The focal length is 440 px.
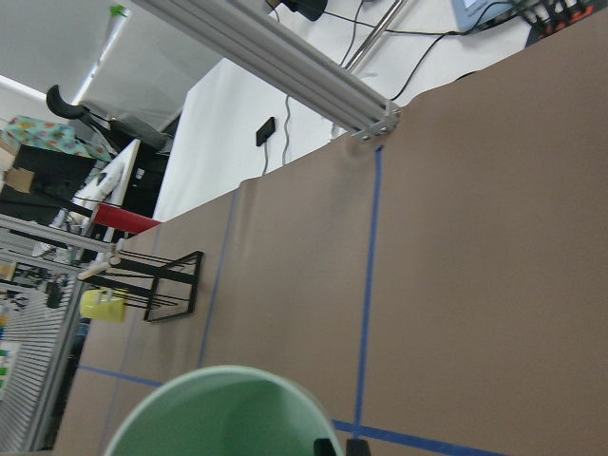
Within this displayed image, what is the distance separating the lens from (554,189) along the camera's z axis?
1.296ft

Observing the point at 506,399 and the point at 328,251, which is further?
the point at 328,251

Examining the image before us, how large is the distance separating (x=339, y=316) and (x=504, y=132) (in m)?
0.29

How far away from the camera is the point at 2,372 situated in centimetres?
240.7

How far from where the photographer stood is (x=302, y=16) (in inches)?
45.78

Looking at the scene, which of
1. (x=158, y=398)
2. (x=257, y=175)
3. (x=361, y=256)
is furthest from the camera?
(x=257, y=175)

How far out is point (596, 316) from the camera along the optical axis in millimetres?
340

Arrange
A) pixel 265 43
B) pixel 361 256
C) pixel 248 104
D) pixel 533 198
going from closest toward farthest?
pixel 533 198 < pixel 265 43 < pixel 361 256 < pixel 248 104

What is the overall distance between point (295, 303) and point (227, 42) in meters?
0.36

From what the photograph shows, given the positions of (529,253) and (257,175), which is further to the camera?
(257,175)

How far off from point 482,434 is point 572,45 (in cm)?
37.5

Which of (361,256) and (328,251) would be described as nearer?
(361,256)

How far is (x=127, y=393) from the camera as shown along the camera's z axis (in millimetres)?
998

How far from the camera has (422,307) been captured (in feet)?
1.53

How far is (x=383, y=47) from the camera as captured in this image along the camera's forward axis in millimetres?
843

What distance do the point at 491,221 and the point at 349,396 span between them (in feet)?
0.83

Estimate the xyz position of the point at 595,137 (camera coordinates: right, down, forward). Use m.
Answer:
(0.254, -0.078, 0.381)

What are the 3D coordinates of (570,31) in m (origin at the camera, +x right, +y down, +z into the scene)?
(0.262, -0.192, 0.429)

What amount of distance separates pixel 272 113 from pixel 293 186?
44.7cm

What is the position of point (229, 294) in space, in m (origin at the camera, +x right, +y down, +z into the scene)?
(-0.134, 0.123, 0.787)

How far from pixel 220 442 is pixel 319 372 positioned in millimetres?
340

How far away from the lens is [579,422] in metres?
0.33

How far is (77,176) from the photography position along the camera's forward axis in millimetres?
2137
